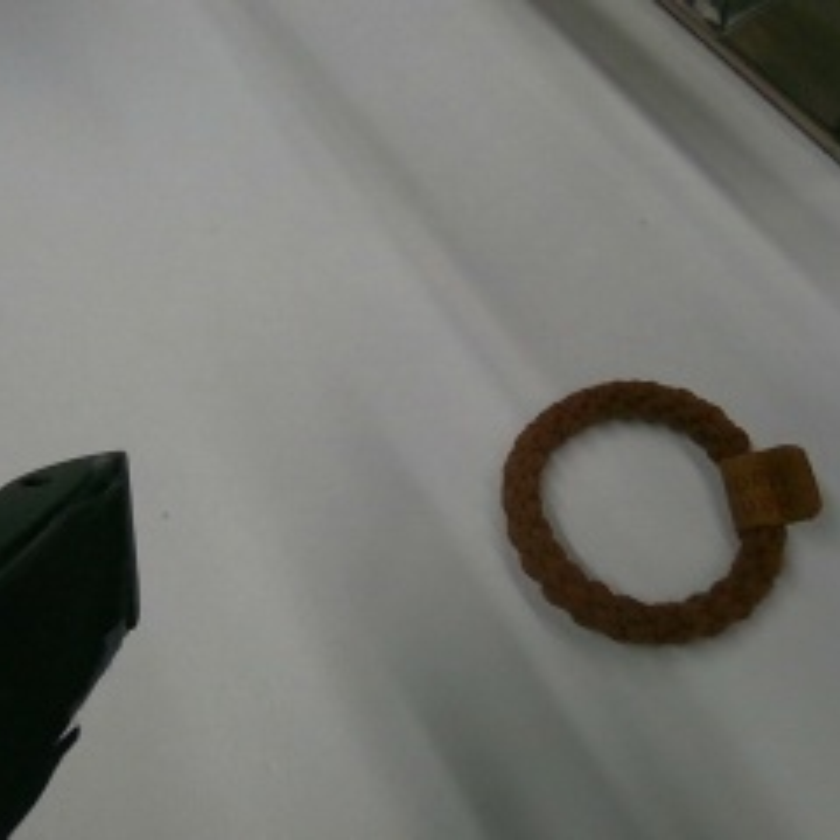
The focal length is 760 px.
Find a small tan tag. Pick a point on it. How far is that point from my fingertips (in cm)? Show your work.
Where the fingertips would meet: pixel (478, 464), depth ≈ 11.2 cm
Small tan tag: pixel (771, 491), depth ≈ 14.0 cm
Ahead = object depth - fingertip depth = 14.0 - 11.2 = 2.8 cm
Right of the fingertips ≈ 5.6 cm
Down from the fingertips ≈ 0.7 cm
Distance = √(ahead² + right² + down²) = √(2.8² + 5.6² + 0.7²) = 6.3 cm
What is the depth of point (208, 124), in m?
0.204
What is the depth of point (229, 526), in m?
0.161
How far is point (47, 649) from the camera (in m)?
0.061
